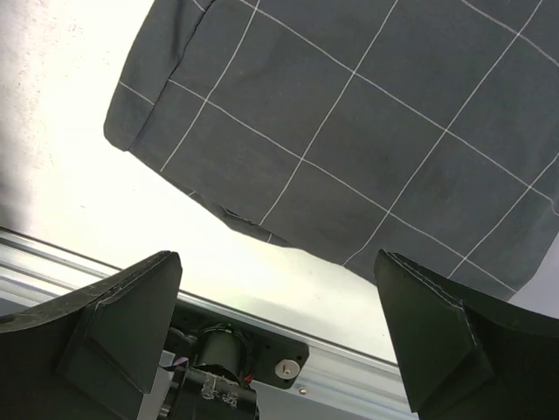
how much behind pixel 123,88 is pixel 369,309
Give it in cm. My estimate is 10.4 cm.
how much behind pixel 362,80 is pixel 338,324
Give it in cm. My estimate is 9.7 cm.
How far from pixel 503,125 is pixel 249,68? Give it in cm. They're about 22.9 cm apart.
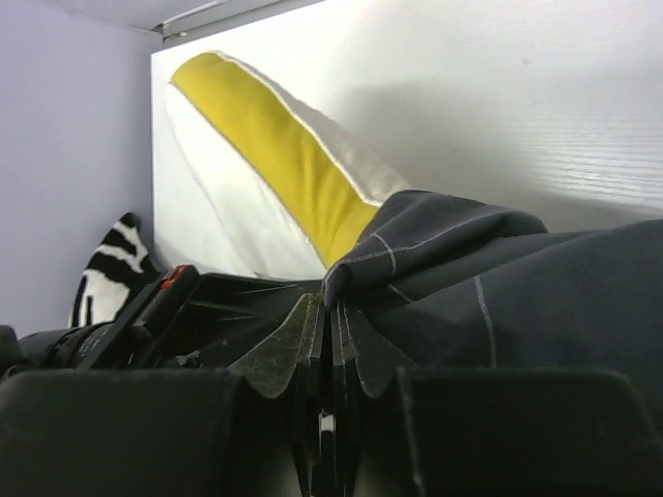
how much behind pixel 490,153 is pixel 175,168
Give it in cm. My estimate is 33.5 cm.
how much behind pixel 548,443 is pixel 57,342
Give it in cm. My estimate is 21.3 cm.
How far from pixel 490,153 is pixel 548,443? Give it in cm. They're about 33.6 cm apart.
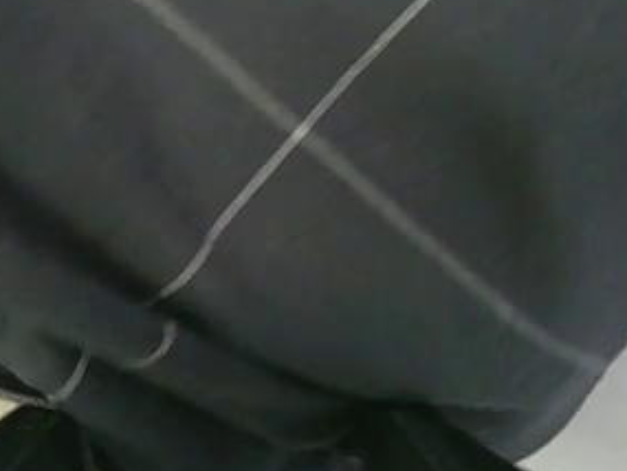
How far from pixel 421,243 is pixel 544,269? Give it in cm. They're about 1.8 cm apart.
